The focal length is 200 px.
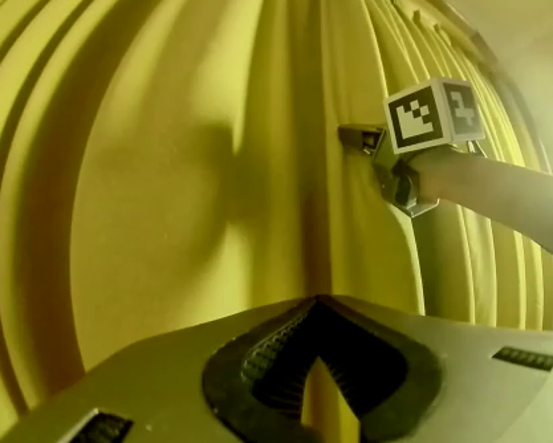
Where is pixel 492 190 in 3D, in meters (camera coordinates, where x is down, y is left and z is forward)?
(-0.025, -0.218, 0.130)

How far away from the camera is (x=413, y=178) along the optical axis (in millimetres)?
209

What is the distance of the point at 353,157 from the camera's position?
0.278 metres

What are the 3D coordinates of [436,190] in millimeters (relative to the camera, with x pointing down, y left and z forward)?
(-33, -191, 190)

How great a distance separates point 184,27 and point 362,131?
11.60 inches

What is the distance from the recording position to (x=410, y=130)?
0.169 meters

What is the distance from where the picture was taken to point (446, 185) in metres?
0.178

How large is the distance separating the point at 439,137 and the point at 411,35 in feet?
2.474

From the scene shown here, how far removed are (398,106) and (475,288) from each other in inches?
17.59

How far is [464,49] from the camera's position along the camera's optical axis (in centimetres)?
56.4

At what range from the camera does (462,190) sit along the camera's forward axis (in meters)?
0.163

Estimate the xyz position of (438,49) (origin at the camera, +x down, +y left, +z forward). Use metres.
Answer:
(-0.719, -0.649, 0.474)

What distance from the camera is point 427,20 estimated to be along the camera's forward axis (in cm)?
52.9

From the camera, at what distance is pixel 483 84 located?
1.788ft

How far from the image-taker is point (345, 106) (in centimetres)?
28.5
